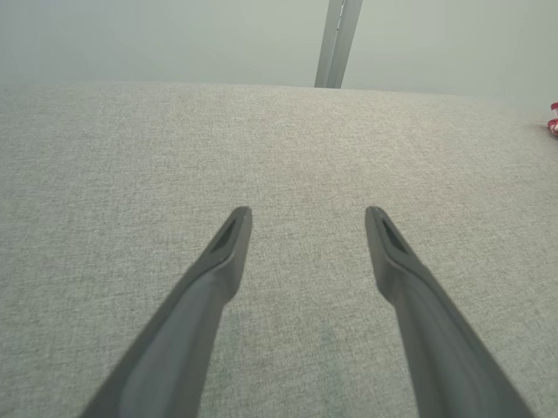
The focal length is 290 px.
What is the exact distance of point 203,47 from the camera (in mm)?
576

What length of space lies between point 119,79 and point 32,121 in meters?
0.401

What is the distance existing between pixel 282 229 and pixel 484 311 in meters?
0.131

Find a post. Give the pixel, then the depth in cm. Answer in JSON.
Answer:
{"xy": [337, 40], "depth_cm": 62.2}

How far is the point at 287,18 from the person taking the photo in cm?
56.8

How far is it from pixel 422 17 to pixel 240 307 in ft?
2.528

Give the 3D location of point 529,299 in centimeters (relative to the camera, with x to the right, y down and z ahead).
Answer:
(16.0, 5.9, 16.6)

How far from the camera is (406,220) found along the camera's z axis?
0.655 feet

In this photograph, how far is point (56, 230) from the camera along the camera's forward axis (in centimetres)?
16.9

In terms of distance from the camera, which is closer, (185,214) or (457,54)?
(185,214)

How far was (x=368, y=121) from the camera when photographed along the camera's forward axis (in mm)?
306

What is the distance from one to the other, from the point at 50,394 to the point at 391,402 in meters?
0.145

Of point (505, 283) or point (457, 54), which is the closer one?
point (505, 283)

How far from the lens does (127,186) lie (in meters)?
0.197

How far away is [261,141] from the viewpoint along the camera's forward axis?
0.823 ft

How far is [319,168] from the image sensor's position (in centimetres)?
23.0

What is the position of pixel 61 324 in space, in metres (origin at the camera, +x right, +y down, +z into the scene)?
(-0.100, 0.053, 0.135)

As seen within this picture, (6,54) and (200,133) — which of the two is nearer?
(200,133)
